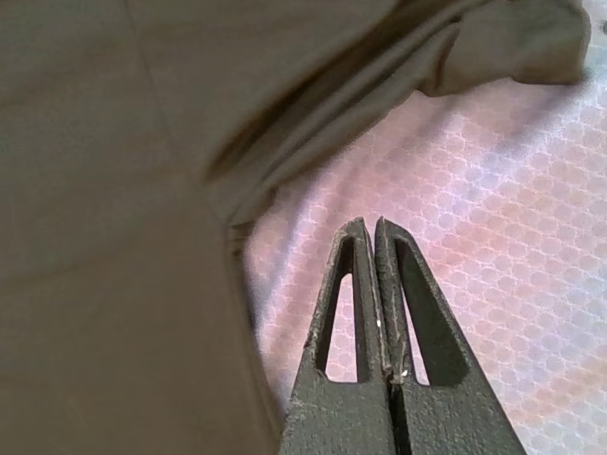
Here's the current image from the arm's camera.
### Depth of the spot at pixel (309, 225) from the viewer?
0.227 meters

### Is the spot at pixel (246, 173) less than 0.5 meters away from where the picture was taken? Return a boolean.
true

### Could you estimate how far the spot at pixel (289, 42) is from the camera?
0.225 meters

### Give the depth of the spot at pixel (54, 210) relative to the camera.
0.273 meters

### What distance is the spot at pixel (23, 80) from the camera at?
0.274 meters

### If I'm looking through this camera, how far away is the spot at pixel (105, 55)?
0.256 meters

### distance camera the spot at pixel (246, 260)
0.249 meters

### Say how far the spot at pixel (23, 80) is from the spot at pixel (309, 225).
0.184 meters

